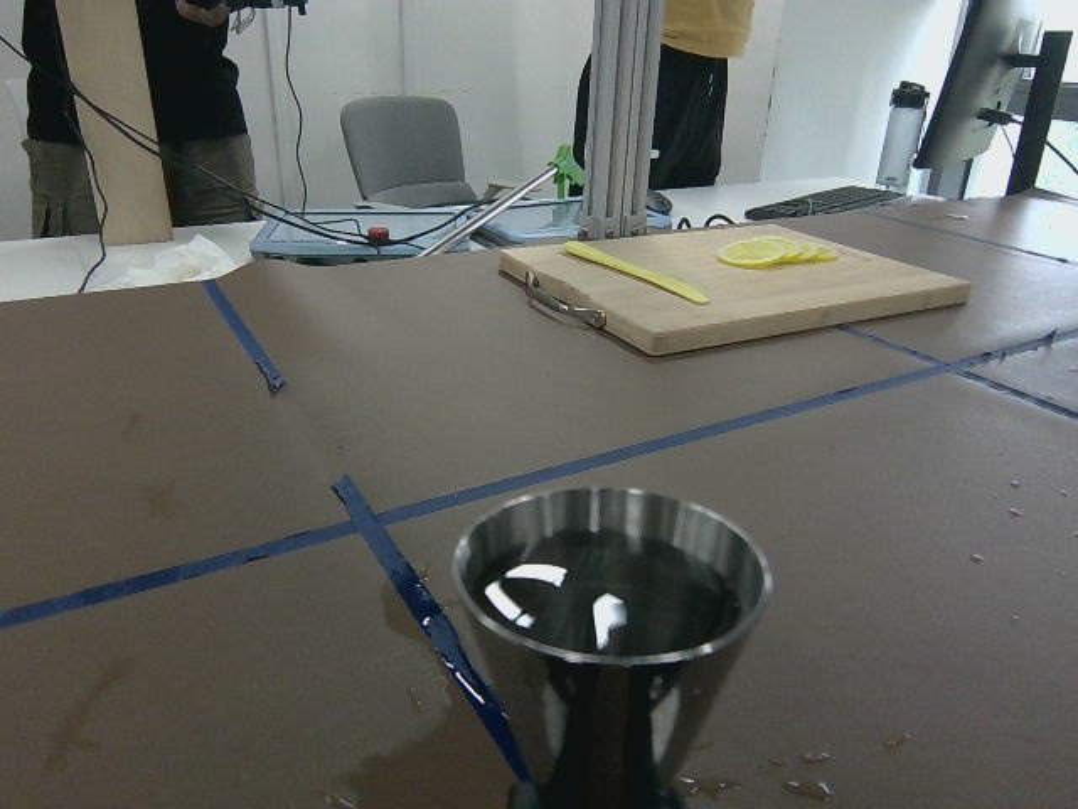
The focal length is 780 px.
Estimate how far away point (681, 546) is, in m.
0.184
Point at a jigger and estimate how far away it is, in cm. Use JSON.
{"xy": [615, 602], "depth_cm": 18.3}
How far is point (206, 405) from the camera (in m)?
0.438
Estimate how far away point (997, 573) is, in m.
0.321
